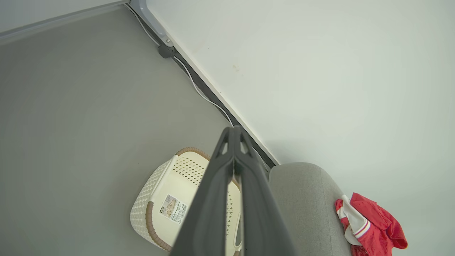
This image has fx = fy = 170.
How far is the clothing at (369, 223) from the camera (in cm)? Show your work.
Actual size ≈ 14.6 cm
Opposite edges: (344, 234), (391, 215)
Size in pixels = √((391 − 344)² + (234 − 215)²) = 51 px
Depth = focal length × actual size / size in pixels = 170 × 14.6 / 51 = 48.7 cm
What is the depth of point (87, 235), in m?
0.324
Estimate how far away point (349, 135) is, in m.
0.697
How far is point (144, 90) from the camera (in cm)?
52.9
